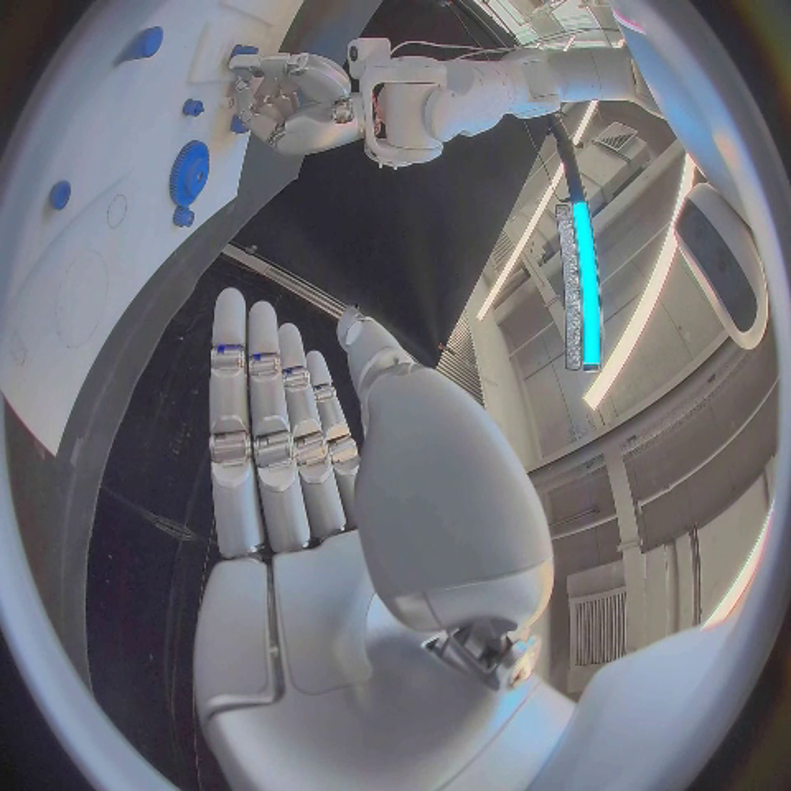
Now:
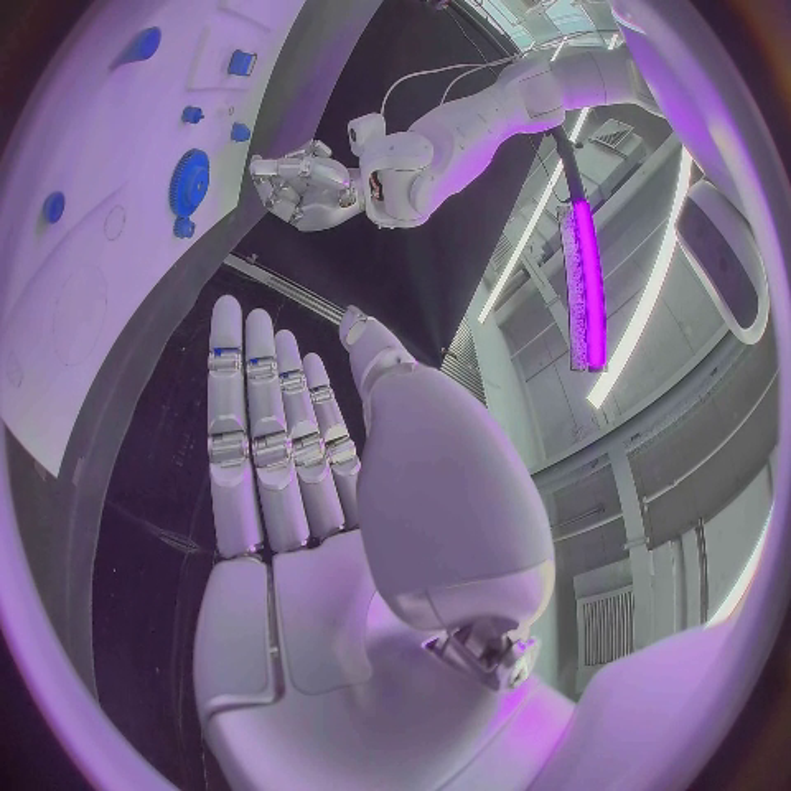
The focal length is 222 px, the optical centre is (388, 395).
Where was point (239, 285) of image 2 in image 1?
[237, 275]
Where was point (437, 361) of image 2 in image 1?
[435, 358]
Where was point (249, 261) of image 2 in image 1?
[248, 251]
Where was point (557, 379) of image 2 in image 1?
[555, 379]
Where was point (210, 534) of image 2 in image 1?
[206, 524]
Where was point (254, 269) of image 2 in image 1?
[253, 260]
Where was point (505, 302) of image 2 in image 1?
[504, 300]
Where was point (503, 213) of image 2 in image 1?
[503, 211]
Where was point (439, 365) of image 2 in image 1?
[436, 362]
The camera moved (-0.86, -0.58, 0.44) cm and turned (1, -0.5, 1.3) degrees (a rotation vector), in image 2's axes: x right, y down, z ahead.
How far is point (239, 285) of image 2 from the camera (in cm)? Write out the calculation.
Match in image 1: (237, 275)
Lens distortion: too large to triangulate
Depth by eye ≈ 75.4 cm
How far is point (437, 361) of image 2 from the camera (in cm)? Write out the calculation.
Match in image 1: (435, 358)
Lens distortion: small
Without the rotation = (435, 358) rotated by (-1, 0.5, -1.3) degrees = (436, 361)
Disparity in x = 436 - 437 = -1 px, too small to triangulate
Depth by eye ≈ 148.8 cm
